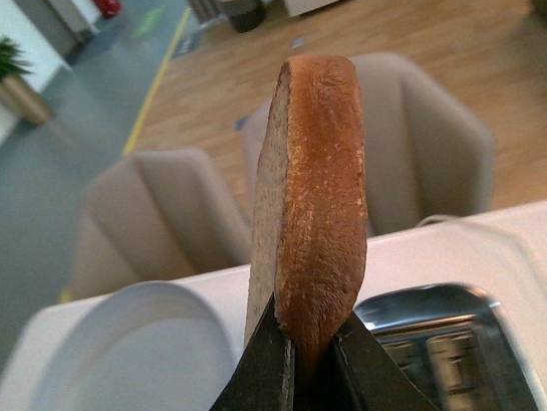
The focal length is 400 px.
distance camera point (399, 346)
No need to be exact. 15 inches.
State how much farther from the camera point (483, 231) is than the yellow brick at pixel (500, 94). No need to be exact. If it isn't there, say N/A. N/A
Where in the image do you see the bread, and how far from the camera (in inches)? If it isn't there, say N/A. (317, 211), 3 inches
